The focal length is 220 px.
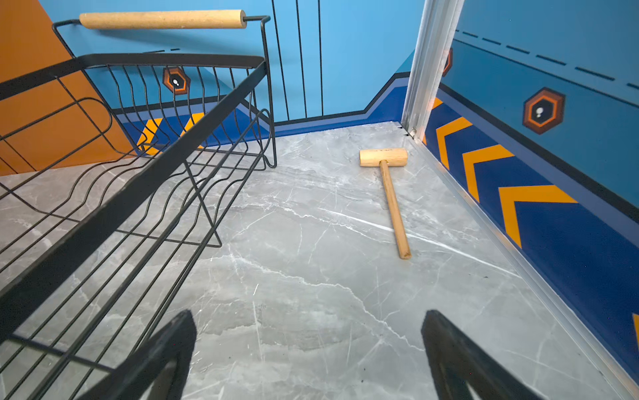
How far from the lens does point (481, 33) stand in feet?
1.048

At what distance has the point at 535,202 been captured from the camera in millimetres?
277

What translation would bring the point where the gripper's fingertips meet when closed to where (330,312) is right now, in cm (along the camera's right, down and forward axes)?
(2.0, 5.9, 12.6)

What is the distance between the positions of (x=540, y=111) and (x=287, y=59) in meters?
0.365

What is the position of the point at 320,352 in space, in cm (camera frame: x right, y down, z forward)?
(0.8, 13.2, 19.8)

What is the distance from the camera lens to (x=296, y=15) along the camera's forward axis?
14.16 inches

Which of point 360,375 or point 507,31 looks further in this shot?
point 507,31

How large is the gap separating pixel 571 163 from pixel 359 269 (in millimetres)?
247

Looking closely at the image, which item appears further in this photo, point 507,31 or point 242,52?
point 242,52

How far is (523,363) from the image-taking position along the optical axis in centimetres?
18.4

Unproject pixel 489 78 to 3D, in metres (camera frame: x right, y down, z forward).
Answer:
(0.251, -0.153, 0.317)

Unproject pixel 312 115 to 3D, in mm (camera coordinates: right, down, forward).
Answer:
(2, -154, 471)

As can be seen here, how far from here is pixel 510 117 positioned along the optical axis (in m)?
0.295

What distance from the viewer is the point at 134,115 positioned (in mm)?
419

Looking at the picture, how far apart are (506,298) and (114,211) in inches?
12.83

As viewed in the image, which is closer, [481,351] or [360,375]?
[481,351]

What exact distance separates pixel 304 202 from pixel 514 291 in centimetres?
24.9

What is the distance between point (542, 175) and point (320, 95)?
0.355m

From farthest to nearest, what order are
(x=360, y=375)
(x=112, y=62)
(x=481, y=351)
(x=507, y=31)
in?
(x=112, y=62) → (x=507, y=31) → (x=360, y=375) → (x=481, y=351)

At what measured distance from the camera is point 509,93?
0.292m

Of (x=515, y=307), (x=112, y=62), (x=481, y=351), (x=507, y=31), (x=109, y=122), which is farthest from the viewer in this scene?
(x=109, y=122)

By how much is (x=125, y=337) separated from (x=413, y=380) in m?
0.265

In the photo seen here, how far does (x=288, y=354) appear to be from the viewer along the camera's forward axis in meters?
0.198

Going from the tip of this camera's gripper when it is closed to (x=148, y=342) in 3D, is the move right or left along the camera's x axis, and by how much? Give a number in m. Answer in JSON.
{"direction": "left", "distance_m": 0.053}

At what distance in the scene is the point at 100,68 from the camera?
367mm

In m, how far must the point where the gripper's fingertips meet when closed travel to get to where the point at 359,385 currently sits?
0.135

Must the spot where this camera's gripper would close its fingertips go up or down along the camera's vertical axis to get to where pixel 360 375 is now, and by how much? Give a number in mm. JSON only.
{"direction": "down", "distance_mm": 90}
